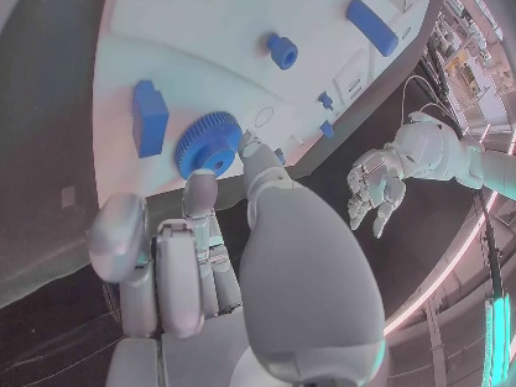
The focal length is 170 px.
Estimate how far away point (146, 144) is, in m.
0.065
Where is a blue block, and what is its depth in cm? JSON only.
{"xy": [149, 119], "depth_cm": 5.7}
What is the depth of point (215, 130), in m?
0.111
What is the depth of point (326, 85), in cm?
16.6
